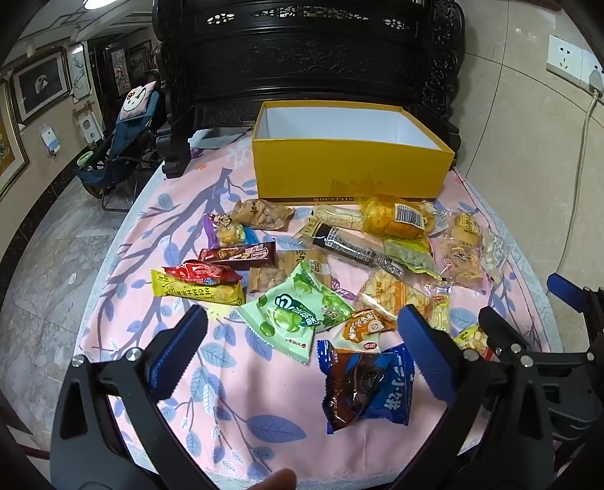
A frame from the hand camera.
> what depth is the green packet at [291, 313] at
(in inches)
I'd estimate 9.1 inches.
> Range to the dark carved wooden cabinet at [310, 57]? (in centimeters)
That's 44.0 centimeters.
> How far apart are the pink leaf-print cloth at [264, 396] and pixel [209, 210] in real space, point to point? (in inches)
About 12.0 inches.
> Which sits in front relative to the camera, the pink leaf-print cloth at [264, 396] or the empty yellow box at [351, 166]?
The pink leaf-print cloth is closest.
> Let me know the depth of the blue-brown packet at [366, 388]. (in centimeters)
It's 17.2 centimeters away.
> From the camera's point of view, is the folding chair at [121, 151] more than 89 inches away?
no
